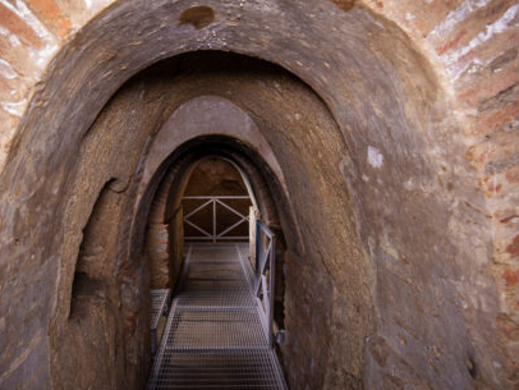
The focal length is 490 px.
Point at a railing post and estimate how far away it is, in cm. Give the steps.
Pixel: (270, 296)
Edge pixels: (270, 347), (271, 237)
Size in pixels = √((271 - 270)² + (347 - 237)²) = 110 px
Actual size ≈ 100.0 cm
Distance = focal length · actual size / size in pixels = 490 · 100.0 / 110 = 445.5 cm
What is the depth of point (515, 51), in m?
1.299
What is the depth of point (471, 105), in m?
1.362
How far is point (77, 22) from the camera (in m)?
1.384
